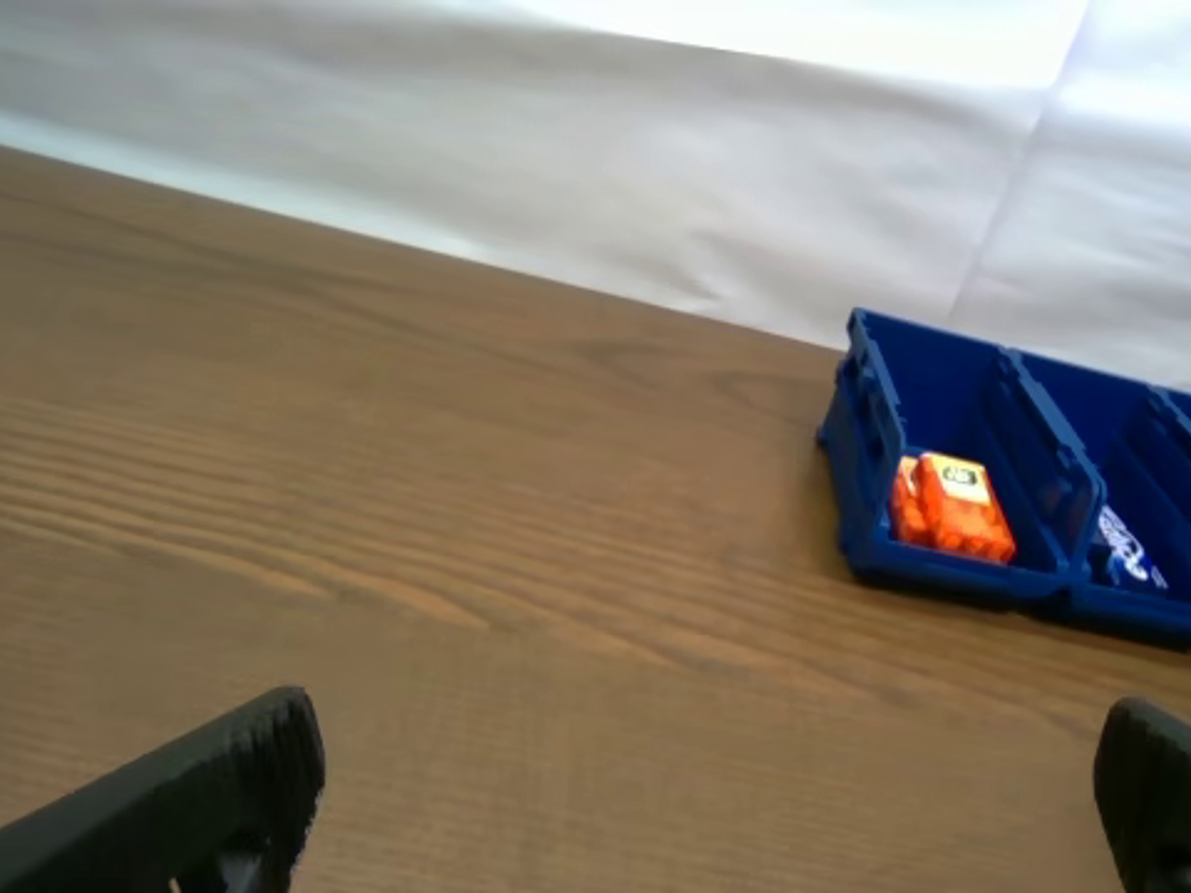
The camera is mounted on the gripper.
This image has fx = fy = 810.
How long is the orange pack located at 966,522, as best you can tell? 5.4 cm
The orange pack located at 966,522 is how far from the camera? 38.0 cm
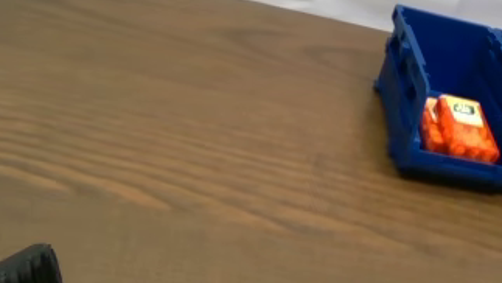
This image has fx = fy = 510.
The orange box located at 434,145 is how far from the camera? 38.2 cm
